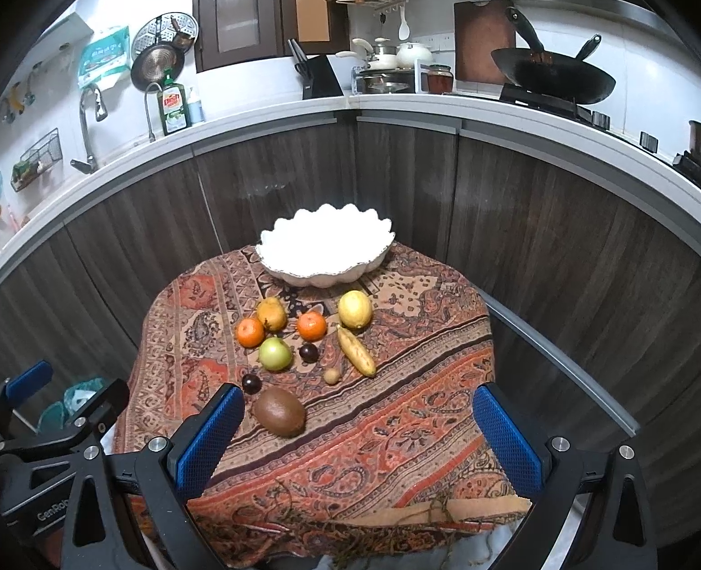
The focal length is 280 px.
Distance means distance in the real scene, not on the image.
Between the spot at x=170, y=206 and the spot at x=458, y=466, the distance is 77.2 cm.
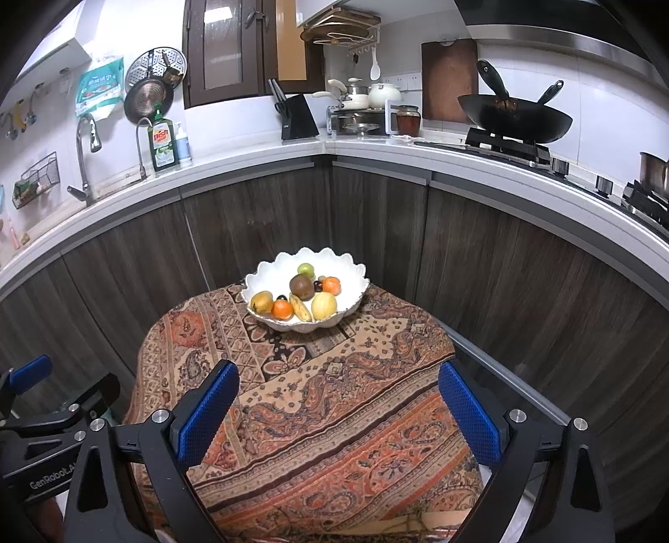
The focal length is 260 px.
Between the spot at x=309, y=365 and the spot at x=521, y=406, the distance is 49.2 cm.
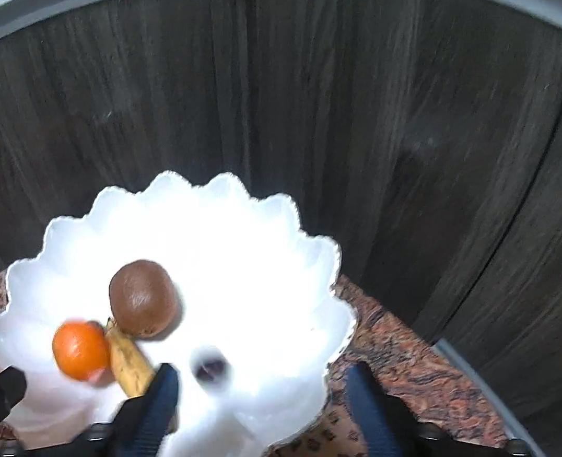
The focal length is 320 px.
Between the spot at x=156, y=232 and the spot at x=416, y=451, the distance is 28.8 cm.
